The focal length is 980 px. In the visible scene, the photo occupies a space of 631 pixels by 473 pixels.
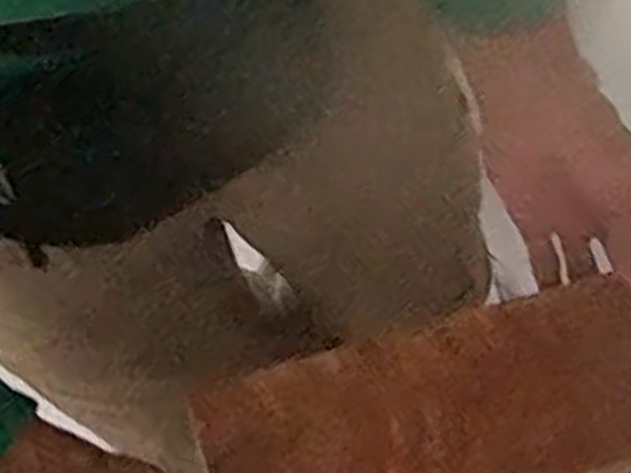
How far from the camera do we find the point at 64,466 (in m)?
0.42

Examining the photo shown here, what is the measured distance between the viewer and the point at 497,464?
0.47m

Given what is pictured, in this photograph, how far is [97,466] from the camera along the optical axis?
429 mm

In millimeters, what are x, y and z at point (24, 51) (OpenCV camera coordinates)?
(-132, -85, 457)

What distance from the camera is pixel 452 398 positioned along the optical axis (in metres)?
0.50

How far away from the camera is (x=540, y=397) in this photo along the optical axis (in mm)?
499

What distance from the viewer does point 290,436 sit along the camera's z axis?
47.7 centimetres

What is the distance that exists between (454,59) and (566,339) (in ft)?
0.54

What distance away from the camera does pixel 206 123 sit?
51.4cm

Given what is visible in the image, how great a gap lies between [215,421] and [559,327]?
0.20m

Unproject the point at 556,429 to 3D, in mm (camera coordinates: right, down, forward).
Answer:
(121, 97, 484)

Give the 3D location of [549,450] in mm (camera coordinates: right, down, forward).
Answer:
(115, 105, 473)

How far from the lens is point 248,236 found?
0.75m

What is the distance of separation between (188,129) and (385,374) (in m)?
0.16

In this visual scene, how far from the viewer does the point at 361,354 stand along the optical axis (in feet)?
1.68
